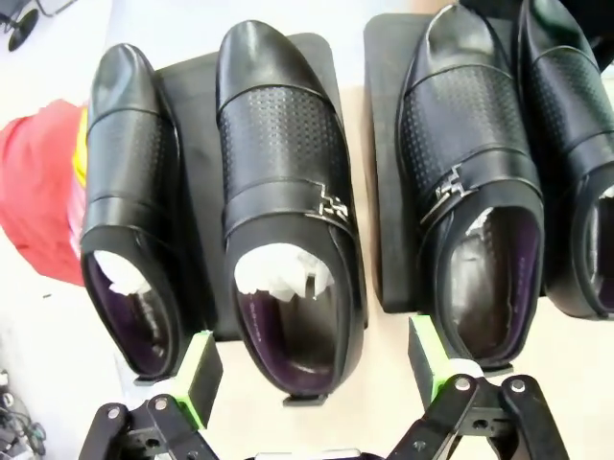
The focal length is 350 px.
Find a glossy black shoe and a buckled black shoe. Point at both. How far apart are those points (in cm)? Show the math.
Glossy black shoe: pixel (284, 150), depth ~ 19.6 cm
Buckled black shoe: pixel (130, 261), depth ~ 20.0 cm
Offset in the image plane ~ 11.8 cm
Depth offset = 20.0 - 19.6 = 0.4 cm
Straight-line distance = sqrt(offset in the image plane**2 + depth offset**2) = sqrt(11.8**2 + 0.4**2) = 11.8 cm
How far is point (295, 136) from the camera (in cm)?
20.0
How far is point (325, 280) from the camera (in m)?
0.188
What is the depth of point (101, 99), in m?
0.227
